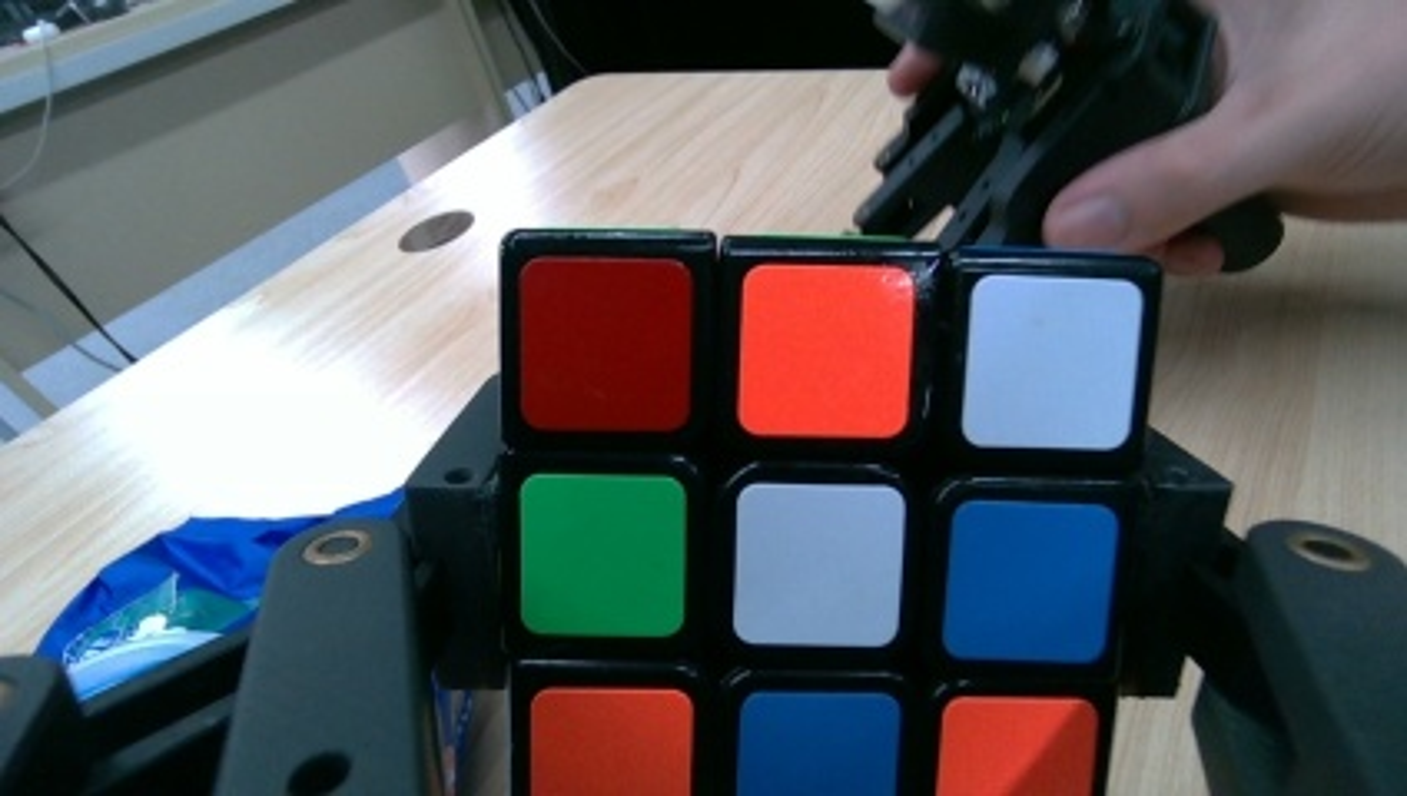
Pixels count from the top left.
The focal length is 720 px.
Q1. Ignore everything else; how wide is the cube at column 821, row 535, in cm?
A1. That'd be about 1.6cm.

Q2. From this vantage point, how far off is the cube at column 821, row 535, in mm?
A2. It's 70mm away.

